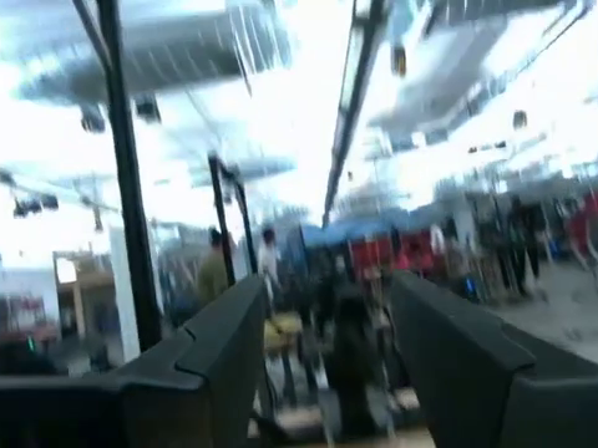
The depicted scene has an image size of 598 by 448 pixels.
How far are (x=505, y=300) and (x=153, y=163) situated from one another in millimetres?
4019

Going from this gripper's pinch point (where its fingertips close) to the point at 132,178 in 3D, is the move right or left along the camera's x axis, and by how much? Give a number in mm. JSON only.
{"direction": "left", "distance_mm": 343}

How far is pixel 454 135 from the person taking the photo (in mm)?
4359

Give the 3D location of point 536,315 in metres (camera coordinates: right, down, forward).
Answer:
(2.611, 1.008, 4.408)

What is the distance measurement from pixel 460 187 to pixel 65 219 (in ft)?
14.158

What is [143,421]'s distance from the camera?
36 millimetres

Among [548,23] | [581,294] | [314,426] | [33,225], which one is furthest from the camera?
[581,294]

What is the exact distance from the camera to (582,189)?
4413 millimetres

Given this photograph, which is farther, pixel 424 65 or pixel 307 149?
pixel 307 149

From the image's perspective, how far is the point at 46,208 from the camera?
399.0 centimetres

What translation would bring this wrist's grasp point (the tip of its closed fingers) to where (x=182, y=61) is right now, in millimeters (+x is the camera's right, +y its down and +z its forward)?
(-723, -1012, 2353)

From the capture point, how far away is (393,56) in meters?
2.966

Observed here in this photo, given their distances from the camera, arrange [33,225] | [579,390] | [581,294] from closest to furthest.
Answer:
[579,390], [33,225], [581,294]

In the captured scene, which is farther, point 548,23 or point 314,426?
point 548,23

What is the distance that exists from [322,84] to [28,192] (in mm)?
2984

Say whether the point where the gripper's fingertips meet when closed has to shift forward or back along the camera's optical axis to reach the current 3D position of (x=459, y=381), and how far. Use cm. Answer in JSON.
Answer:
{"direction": "back", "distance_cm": 3.5}

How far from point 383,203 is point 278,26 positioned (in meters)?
2.638

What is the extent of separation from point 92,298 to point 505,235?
14.742ft

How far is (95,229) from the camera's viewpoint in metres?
4.323

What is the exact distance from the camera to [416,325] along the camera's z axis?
0.091 meters

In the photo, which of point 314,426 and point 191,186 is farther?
point 191,186

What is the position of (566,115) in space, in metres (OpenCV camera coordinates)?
(2.743, -1.119, 4.112)

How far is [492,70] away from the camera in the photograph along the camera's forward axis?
3432 millimetres

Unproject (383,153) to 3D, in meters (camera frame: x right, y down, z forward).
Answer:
(0.965, -0.808, 4.644)

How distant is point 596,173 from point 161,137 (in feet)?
14.714

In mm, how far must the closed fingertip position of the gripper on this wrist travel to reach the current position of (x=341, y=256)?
4353

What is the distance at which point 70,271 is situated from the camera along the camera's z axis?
3921 mm
